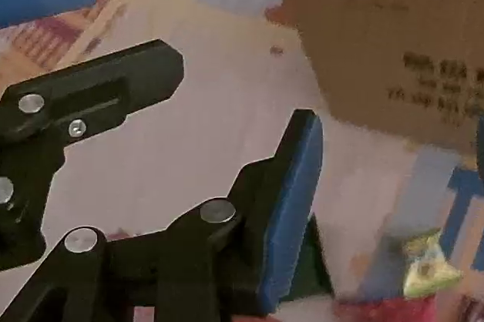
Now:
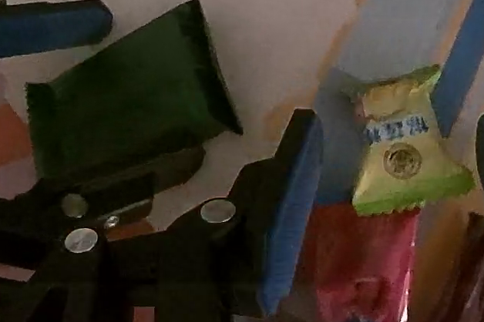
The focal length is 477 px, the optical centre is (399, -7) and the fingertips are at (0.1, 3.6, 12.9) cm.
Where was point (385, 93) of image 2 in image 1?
[414, 242]
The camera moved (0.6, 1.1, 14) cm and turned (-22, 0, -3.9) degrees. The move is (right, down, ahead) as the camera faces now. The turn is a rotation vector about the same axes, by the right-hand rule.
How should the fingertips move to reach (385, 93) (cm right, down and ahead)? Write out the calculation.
Same point in image 1: (414, 242)
Lens distortion: too large to triangulate
Estimated depth: about 12.3 cm
Right of the camera = (x - centre x) * depth / focal length = (385 - 399) * 12.3 / 477 = -0.4 cm
Down from the camera = (y - centre y) * depth / focal length = (93 - (-7)) * 12.3 / 477 = 2.6 cm
Offset = (right, down, depth) - fingertips = (-0.4, 2.6, 12.3) - (0.1, 3.6, 12.9) = (-0.5, -1.0, -0.6) cm
Between the fingers? maybe
